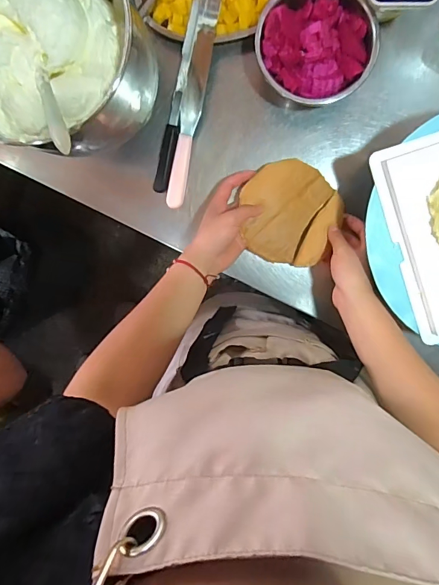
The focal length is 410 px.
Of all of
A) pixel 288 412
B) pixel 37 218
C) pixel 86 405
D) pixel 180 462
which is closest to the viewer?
pixel 180 462

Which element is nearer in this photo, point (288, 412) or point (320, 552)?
point (320, 552)

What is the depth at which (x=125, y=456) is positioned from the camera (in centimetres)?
24.1

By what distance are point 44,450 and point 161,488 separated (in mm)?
93

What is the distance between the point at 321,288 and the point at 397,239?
0.539 ft

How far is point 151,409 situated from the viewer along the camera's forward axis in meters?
0.275

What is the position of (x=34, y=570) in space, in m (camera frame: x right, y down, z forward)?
(-0.076, 0.116, 0.188)

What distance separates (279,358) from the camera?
1.467 ft

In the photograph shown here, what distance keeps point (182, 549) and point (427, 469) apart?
0.137 metres

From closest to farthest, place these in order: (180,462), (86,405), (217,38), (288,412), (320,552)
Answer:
(320,552) → (180,462) → (288,412) → (86,405) → (217,38)

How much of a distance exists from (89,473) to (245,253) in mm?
438

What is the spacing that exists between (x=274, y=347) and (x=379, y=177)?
23.4cm

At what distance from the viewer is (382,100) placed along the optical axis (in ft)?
1.867

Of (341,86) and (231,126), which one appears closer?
(341,86)

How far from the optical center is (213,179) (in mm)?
609

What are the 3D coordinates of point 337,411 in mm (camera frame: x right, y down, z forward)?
(77, 76, 264)

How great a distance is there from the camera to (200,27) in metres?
0.542

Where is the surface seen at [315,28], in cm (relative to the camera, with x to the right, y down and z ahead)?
(11.6, -31.9, 45.3)

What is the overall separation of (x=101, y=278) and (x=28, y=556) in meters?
1.350

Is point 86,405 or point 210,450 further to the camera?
point 86,405

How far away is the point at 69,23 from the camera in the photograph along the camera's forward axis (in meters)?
0.458

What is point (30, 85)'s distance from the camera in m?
0.477

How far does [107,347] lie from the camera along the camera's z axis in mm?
424
